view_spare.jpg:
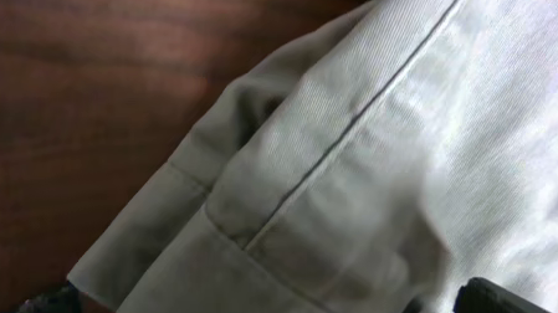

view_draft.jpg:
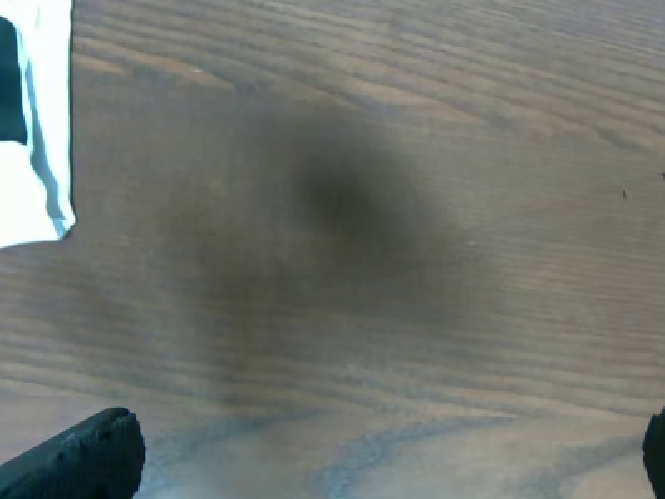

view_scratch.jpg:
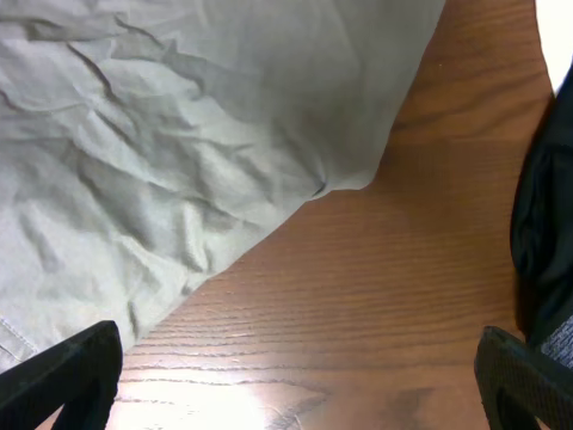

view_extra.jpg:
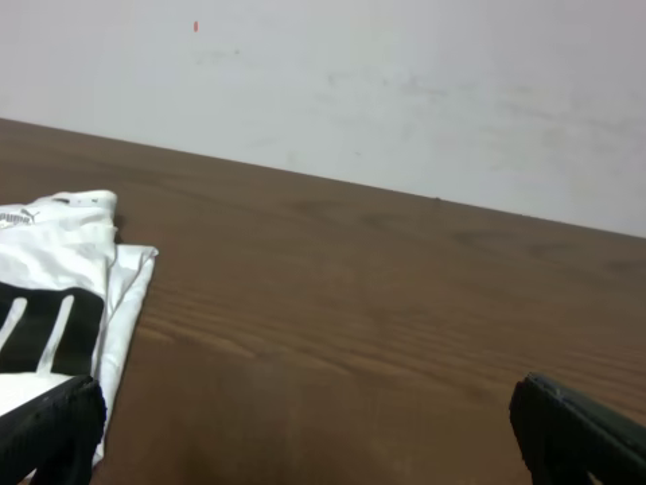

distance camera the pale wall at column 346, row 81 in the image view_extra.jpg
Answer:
It's 55.2 centimeters away.
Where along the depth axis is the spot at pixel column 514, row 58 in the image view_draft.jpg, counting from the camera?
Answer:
That's 36.0 centimeters.
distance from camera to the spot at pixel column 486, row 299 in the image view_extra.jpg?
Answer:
Its depth is about 43.4 centimeters.
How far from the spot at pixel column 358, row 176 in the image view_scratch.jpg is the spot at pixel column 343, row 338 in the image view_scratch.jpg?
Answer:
My estimate is 11.9 centimeters.
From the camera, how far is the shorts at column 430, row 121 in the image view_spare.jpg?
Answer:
8.2 centimeters, roughly.
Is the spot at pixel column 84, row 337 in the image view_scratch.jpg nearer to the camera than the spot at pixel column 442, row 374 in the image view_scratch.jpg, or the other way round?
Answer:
The spot at pixel column 84, row 337 in the image view_scratch.jpg.
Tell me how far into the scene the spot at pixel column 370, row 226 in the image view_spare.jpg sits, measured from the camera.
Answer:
About 8.9 centimeters.
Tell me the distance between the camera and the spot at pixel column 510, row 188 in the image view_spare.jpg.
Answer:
Its depth is about 9.2 centimeters.
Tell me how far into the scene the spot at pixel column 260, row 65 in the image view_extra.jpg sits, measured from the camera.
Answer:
Maybe 54.8 centimeters.
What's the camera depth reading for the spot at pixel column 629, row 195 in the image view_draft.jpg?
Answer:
The depth is 33.4 centimeters.
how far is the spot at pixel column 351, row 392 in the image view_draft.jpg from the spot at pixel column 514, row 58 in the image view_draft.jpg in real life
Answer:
They're about 24.9 centimeters apart.
